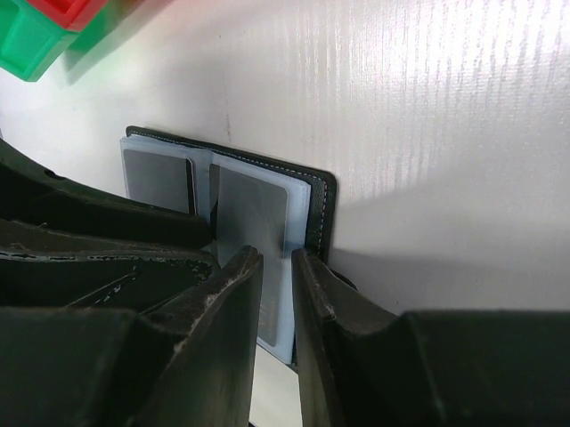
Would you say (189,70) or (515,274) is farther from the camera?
(189,70)

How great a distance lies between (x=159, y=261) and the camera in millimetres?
146

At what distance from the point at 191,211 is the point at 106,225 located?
0.143 ft

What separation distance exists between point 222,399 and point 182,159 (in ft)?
0.465

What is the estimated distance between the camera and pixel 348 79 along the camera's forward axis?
12.1cm

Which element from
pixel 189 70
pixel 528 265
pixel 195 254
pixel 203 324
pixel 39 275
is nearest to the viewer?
pixel 203 324

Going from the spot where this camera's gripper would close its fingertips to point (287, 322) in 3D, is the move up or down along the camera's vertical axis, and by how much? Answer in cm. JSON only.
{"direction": "down", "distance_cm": 3.5}

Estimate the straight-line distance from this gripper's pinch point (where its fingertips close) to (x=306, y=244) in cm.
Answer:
1.3

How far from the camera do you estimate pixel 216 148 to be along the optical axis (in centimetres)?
17.8

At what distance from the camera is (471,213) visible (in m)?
0.104

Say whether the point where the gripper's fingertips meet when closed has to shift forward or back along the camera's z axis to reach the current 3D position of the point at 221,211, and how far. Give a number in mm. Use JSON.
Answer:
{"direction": "forward", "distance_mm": 33}

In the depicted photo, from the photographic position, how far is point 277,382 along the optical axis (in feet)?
0.641

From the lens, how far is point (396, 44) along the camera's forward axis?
0.351 ft

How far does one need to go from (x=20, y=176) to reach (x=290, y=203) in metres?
0.118

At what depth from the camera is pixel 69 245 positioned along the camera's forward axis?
128 millimetres

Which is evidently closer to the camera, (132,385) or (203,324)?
(132,385)

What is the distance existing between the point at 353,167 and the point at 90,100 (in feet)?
0.808

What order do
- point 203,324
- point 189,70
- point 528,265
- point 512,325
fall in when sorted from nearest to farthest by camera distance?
point 512,325
point 203,324
point 528,265
point 189,70

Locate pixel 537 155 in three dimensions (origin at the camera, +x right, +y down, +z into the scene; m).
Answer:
(0.066, -0.014, 0.089)

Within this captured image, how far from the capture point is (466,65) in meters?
0.096

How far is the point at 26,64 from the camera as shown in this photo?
258 mm

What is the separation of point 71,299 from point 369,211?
0.384 ft

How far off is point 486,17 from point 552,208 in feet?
0.173

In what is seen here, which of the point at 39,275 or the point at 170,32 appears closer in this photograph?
the point at 39,275

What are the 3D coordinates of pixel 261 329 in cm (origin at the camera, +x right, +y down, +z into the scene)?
(-1.1, 6.2, 18.2)

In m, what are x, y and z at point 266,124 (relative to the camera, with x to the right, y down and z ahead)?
(-0.007, -0.037, 0.153)

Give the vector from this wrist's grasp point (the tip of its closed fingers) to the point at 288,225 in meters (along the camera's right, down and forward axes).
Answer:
(0.005, -0.012, 0.002)
